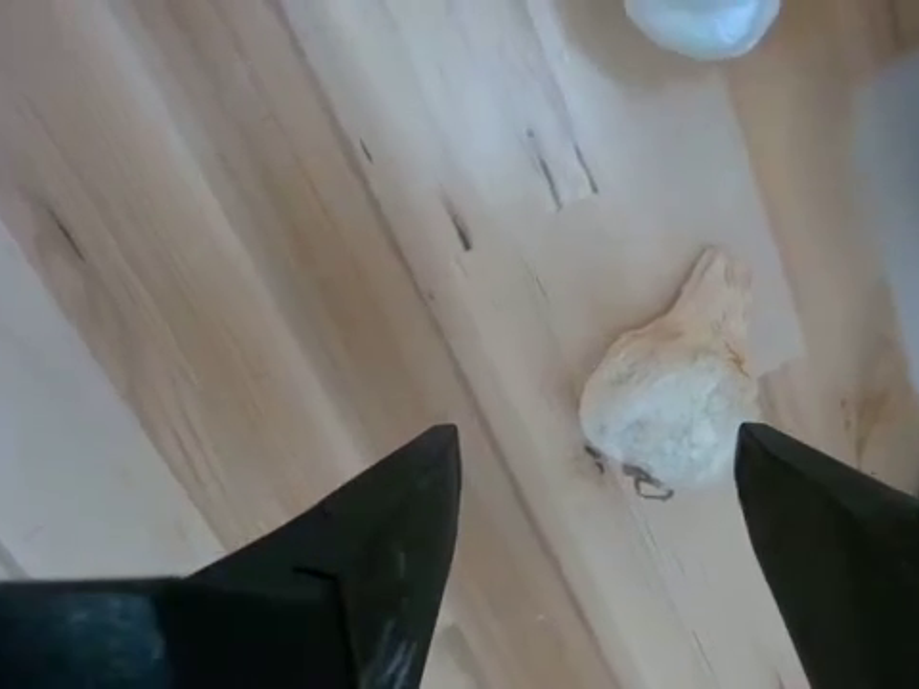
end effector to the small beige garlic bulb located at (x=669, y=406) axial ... 3.3 cm.
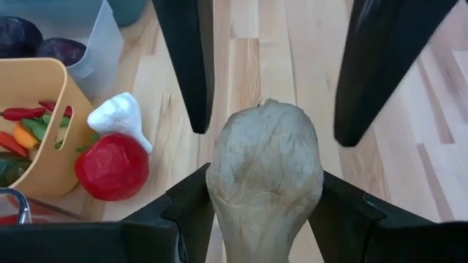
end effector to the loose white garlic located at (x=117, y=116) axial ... 14.7 cm.
